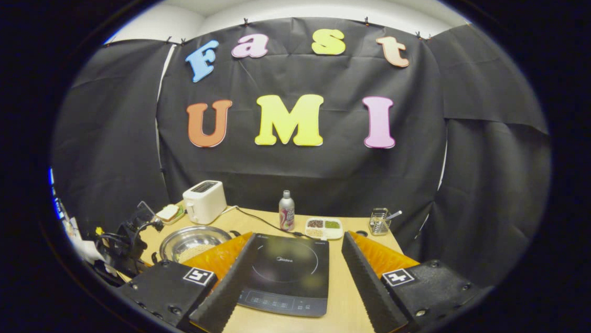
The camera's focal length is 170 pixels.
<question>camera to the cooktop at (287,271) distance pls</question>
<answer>~377 millimetres</answer>
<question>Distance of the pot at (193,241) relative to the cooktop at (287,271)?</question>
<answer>~351 millimetres</answer>
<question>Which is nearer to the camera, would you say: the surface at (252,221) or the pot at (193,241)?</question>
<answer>the pot at (193,241)</answer>
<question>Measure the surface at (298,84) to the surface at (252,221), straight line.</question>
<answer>~816 millimetres</answer>
